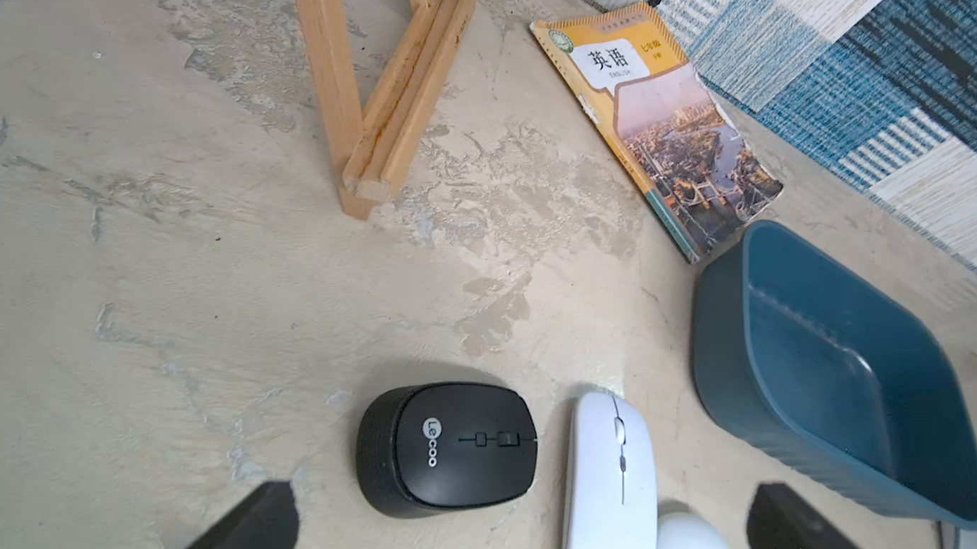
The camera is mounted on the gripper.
find the forward offset of the black mouse at (447,447) from the fingertips along the approach axis
(Unit: cm) No need to be exact. Leave out the unit.
10
is the black mouse at (447,447) left of the jaws
True or false?
True.
